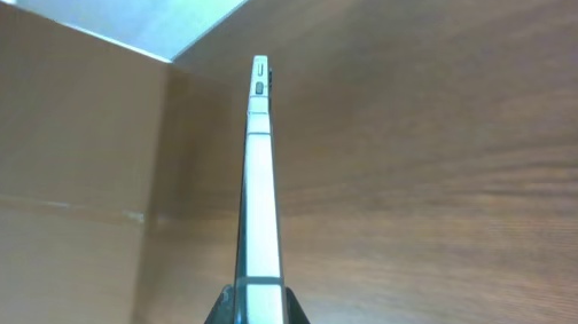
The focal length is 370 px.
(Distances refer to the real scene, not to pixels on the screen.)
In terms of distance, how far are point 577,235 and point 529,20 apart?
184mm

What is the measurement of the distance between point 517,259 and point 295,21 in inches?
17.97

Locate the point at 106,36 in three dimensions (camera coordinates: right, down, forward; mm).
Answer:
(-441, -304, 872)

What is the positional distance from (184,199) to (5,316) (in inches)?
16.44

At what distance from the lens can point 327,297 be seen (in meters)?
0.429

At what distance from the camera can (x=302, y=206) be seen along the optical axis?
492 mm

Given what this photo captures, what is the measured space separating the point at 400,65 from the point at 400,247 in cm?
19.9

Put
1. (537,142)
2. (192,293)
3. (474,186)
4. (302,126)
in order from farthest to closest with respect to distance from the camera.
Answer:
(192,293), (302,126), (474,186), (537,142)

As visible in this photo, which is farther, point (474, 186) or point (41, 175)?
point (41, 175)

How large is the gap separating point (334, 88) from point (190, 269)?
421mm

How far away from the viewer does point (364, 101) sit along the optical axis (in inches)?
17.82

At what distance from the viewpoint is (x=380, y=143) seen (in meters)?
0.421

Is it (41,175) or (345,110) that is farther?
(41,175)

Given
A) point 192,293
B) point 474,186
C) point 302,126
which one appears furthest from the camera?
point 192,293

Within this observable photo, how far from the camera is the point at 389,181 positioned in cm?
40.1

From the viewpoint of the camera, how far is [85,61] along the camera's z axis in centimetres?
84.9

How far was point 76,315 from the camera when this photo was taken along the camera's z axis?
0.764m

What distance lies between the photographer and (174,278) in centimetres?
71.4

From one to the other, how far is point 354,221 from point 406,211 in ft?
0.212

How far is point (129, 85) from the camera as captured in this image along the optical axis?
2.971 ft

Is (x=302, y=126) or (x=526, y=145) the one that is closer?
(x=526, y=145)

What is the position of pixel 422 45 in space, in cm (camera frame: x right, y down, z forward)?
(14.2, -12.5, 40.9)

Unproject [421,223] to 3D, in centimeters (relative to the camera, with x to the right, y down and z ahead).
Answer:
(12.6, 6.0, 36.4)
